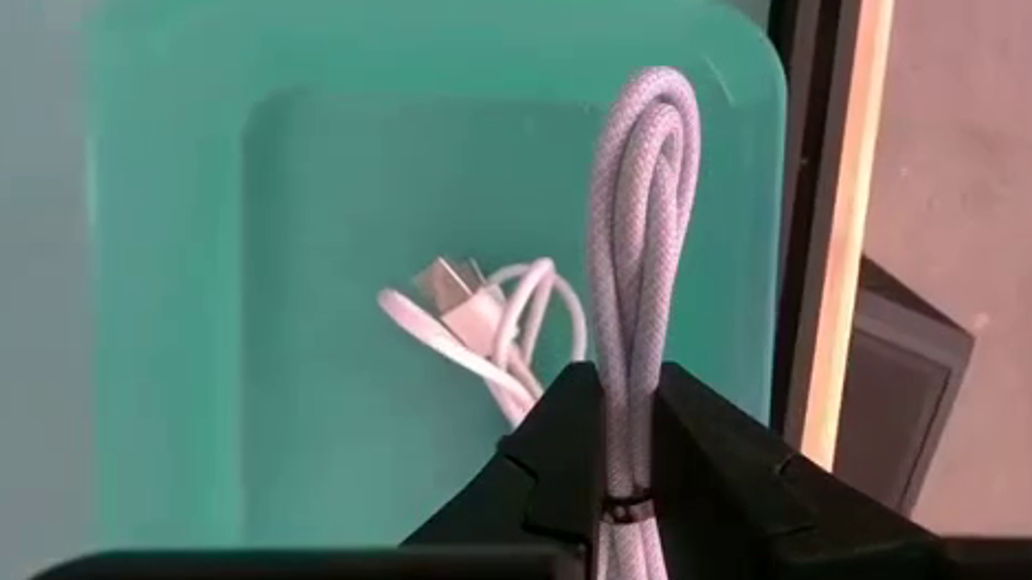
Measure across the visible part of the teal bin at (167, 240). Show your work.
Real size ≈ 17.7 cm
Edges: (97, 252), (778, 252)
Apparent size = 778 − 97 = 681 px
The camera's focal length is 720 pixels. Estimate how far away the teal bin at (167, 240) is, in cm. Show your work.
Distance = focal length × real size ÷ apparent size = 720 × 17.7 ÷ 681 = 18.7 cm
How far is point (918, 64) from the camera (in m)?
1.171
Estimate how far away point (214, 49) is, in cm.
17.6
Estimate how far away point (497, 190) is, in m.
0.192
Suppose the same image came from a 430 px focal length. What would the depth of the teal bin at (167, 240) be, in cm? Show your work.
Distance = focal length × real size ÷ apparent size = 430 × 17.7 ÷ 681 = 11.2 cm
